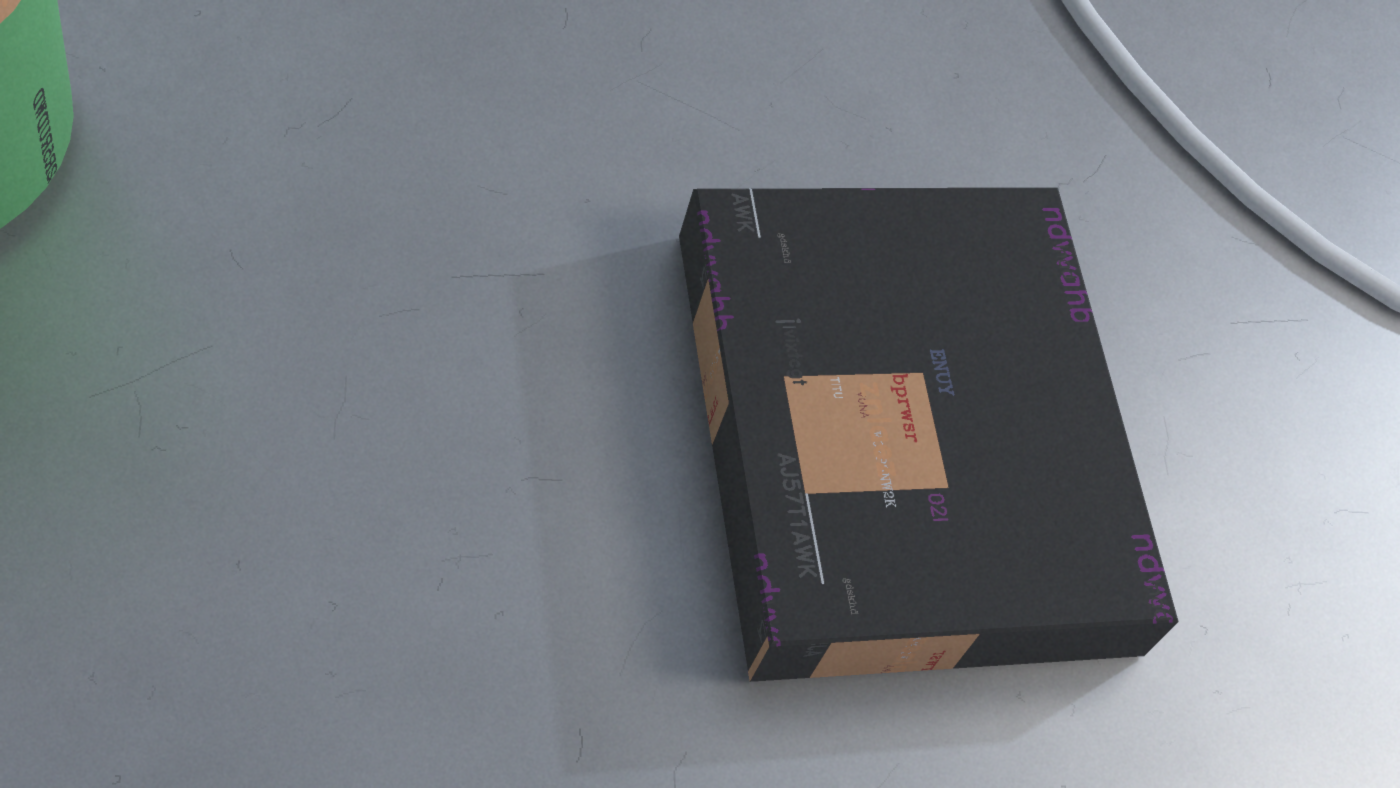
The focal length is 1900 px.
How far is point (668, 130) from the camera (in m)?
0.50
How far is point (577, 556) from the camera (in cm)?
43.0
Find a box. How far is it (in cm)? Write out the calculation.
Position in the image: (915, 433)
Edge pixels: (890, 188), (966, 667)
Apparent span = sqrt((966 - 890)^2 + (667 - 188)^2) = 485 px
True span ≈ 12.1 cm
Distance from the camera = focal length * true span / apparent span = 1900 * 12.1 / 485 = 47.4 cm
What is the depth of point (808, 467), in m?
0.43
